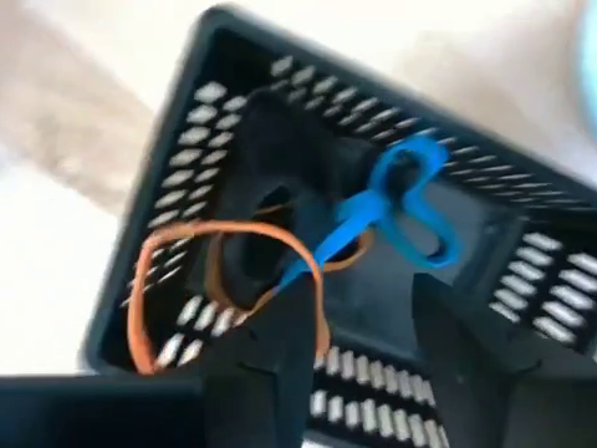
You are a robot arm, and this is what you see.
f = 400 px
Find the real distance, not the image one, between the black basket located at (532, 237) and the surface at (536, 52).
7.6 cm
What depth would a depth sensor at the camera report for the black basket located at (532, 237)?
16.2 cm
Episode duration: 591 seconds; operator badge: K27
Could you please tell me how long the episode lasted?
591 seconds
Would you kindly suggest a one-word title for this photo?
Basket
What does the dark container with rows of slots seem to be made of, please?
Plastic
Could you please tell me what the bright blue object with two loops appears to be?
A pair of scissors
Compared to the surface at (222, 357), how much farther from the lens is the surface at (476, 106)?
9.7 cm
